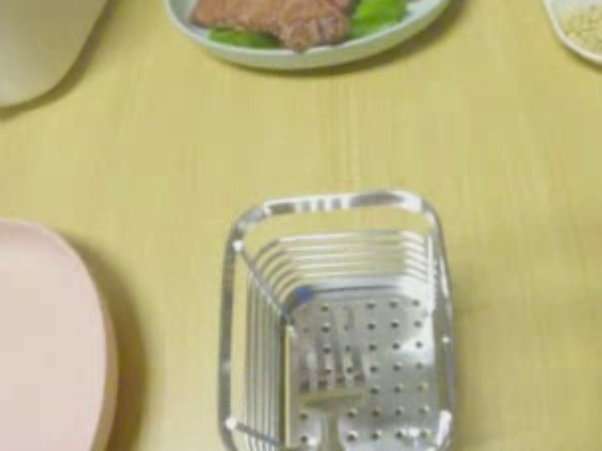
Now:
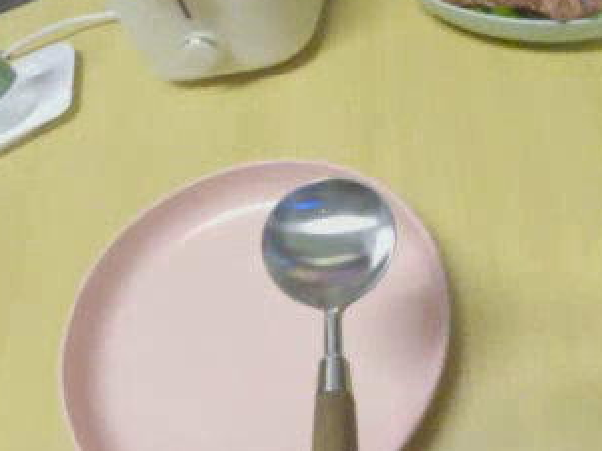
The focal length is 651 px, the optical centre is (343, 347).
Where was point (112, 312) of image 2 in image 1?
out of view
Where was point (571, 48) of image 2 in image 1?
[320, 74]
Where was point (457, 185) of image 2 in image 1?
[164, 237]
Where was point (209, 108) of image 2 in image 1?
out of view
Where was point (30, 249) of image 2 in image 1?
out of view
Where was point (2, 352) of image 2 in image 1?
out of view
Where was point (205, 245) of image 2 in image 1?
out of view
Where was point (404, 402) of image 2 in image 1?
out of view
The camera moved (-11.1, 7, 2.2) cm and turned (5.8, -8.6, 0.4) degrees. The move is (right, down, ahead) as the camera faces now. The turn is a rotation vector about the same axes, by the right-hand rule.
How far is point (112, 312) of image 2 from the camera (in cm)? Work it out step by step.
Match in image 1: out of view, so can't triangulate
Depth ≈ 35.5 cm
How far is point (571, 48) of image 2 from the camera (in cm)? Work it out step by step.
Match in image 1: (320, 74)
Lens distortion: too large to triangulate
Depth ≈ 38.1 cm
